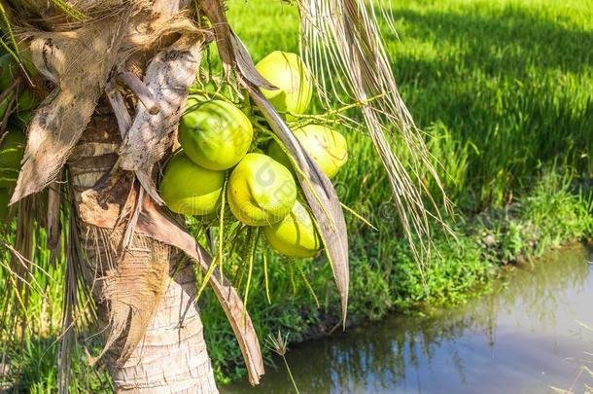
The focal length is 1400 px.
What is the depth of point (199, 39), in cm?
325.5
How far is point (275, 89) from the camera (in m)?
3.372
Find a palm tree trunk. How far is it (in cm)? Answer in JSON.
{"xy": [136, 280], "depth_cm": 335.4}
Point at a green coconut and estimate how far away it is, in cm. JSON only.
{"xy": [317, 148], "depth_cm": 344.6}
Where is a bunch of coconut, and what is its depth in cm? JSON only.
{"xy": [253, 161], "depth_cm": 328.1}
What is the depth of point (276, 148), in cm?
338.6
